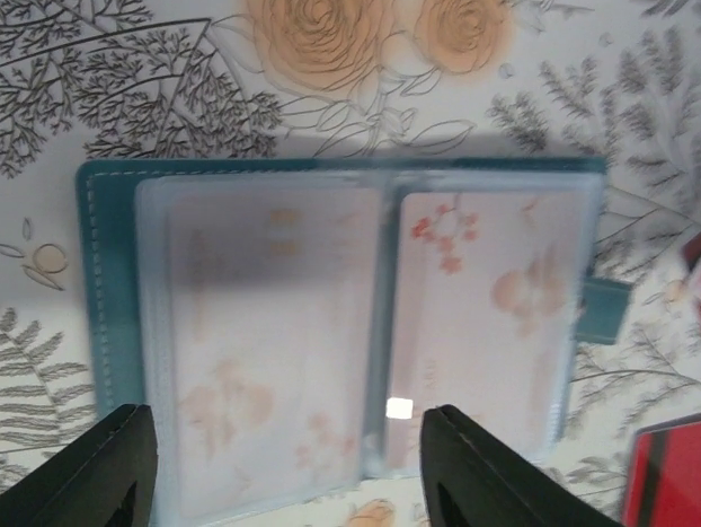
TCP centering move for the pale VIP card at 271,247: 5 millimetres left and 17 millimetres up
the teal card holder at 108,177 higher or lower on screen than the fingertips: higher
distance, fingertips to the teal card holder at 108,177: 71 millimetres
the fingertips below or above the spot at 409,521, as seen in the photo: above
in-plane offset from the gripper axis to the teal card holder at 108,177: 43 millimetres left and 39 millimetres up
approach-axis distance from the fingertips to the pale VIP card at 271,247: 49 millimetres
